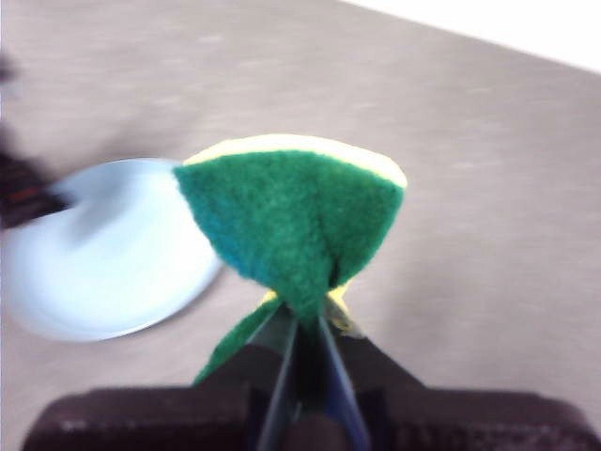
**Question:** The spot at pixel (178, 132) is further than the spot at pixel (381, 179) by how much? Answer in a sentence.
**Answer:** The extra depth of the spot at pixel (178, 132) over the spot at pixel (381, 179) is 400 mm.

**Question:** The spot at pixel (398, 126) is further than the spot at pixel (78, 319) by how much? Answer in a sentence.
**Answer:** The extra depth of the spot at pixel (398, 126) over the spot at pixel (78, 319) is 177 mm.

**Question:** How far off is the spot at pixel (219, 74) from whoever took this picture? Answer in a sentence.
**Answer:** Looking through the camera, the spot at pixel (219, 74) is about 594 mm away.

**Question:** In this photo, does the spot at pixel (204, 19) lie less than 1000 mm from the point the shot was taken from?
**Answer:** Yes

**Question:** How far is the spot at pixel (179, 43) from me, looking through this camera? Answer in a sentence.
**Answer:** The camera's distance to the spot at pixel (179, 43) comes out to 627 mm.

